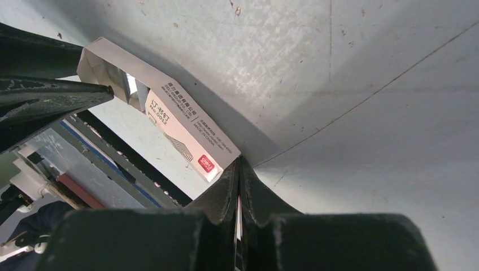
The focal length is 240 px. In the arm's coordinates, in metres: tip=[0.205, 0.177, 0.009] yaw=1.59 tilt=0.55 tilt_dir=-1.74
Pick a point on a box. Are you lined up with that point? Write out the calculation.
Box: at (110, 67)
Where the gripper would land: (239, 161)
Gap right in the image ≈ -0.079 m
Gap up in the image ≈ 0.047 m
Image right, in the arm's axes = (cos(yaw), sin(yaw)) = (cos(1.59), sin(1.59)) = (-0.019, 1.000)
Image up, in the arm's axes = (-sin(yaw), cos(yaw)) = (-1.000, -0.019)
Move = gap right × image right + gap up × image up = -0.079 × (-0.019, 1.000) + 0.047 × (-1.000, -0.019) = (-0.045, -0.080) m
New position = tip + move = (0.205, 0.177) + (-0.045, -0.080) = (0.160, 0.097) m
Length of the move = √((-0.045)² + (-0.080)²) = 0.092 m
Lined up (within 0.02 m)? 0.092 ≥ 0.02, so no
